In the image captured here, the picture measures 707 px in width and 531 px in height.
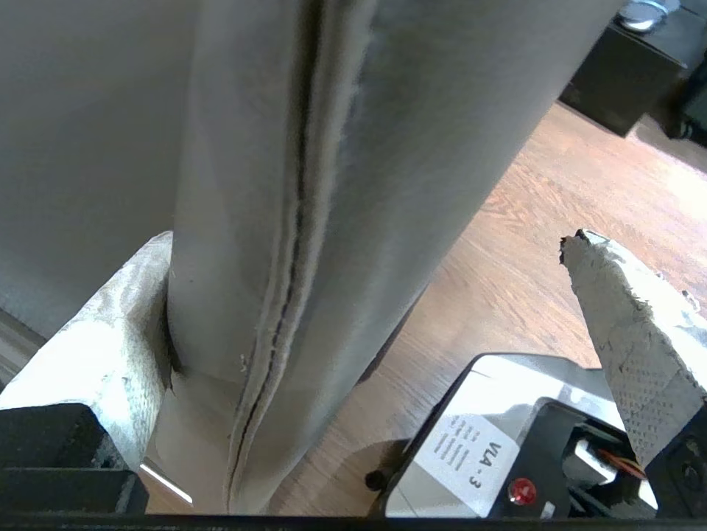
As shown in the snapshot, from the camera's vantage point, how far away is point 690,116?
145.6cm

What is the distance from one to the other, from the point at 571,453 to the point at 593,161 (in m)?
1.063

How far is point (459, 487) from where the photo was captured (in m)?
0.532

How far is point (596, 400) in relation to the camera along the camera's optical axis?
2.056ft

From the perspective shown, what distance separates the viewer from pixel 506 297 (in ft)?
3.474

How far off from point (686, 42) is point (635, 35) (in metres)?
0.188

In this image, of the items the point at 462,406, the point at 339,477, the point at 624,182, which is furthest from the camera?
the point at 624,182

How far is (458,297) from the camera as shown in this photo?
102.5 cm

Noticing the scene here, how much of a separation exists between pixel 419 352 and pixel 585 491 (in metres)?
0.381

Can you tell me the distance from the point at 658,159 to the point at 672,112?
0.555ft

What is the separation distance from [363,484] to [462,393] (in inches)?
10.32

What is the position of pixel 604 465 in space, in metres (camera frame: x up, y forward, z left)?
(-0.259, 0.617, -0.324)

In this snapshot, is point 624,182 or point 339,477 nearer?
point 339,477

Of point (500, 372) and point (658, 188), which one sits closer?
point (500, 372)

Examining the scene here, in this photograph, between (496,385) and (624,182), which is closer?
(496,385)

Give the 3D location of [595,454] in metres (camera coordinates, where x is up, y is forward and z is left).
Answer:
(-0.244, 0.615, -0.311)

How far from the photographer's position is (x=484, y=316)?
3.325ft

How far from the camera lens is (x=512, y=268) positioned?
1.115 meters

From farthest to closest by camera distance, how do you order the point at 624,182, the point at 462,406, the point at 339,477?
the point at 624,182
the point at 339,477
the point at 462,406

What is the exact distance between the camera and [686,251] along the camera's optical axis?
1.276 m

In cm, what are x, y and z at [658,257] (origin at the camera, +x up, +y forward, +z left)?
(2.0, 123.2, -77.8)

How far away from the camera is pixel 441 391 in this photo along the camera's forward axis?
0.885 m

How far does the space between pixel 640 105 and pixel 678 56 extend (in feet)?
0.473
